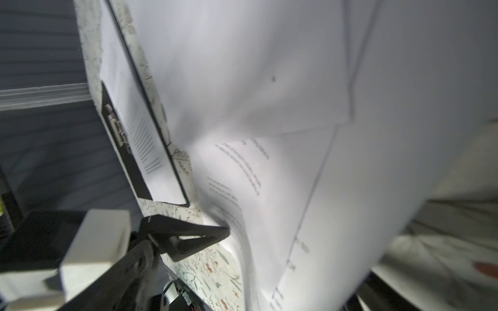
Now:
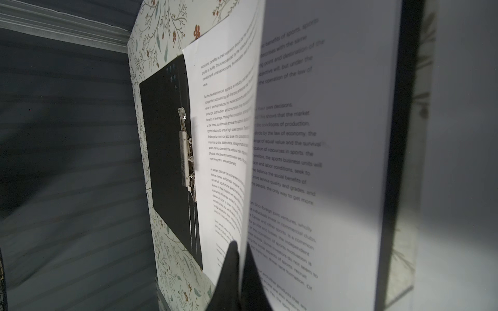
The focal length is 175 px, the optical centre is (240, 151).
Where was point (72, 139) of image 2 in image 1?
[69, 168]
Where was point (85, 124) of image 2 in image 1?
[76, 156]
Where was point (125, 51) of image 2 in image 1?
[92, 98]
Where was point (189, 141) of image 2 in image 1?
[119, 122]
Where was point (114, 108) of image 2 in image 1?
[94, 139]
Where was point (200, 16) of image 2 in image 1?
[98, 52]
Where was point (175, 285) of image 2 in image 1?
hidden
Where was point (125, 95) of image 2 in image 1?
[100, 128]
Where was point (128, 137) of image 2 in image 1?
[110, 157]
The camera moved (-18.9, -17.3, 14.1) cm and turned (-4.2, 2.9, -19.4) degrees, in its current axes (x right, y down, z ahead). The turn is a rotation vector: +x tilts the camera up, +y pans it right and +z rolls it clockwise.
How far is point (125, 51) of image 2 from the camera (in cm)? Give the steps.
Match in image 1: (92, 98)
Lens distortion: small, but non-square pixels can throw off triangulation
Estimated depth ≈ 54.3 cm
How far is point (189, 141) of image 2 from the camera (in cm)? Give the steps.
Match in image 1: (119, 122)
Lens distortion: small
With the camera's turn undone = (119, 122) rotated by (4.2, -2.9, 19.4) degrees = (122, 65)
Disparity in y = 65 − 141 = -76 px
Pixels from centre = 65 − 151 = -86 px
Depth = (focal length × move down − pixels from centre × move ahead) / disparity = (175 × (-17.3) − (-86) × 14.1) / (-76) = (-3027.5 − (-1212.6)) / (-76) = -1814.9 / (-76) = 23.9 cm
